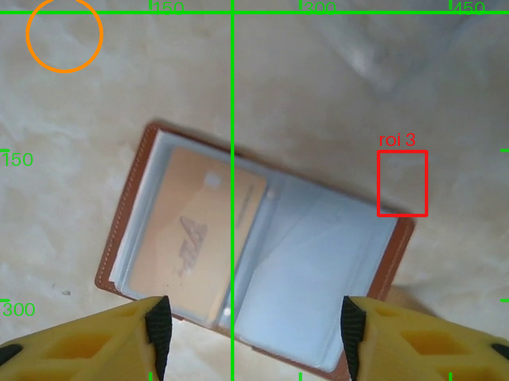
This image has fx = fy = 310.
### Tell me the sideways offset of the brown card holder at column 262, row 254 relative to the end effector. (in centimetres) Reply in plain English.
0.4 centimetres to the right or so.

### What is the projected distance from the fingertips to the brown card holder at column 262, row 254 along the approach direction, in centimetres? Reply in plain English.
Roughly 7.1 centimetres ahead of the tips.

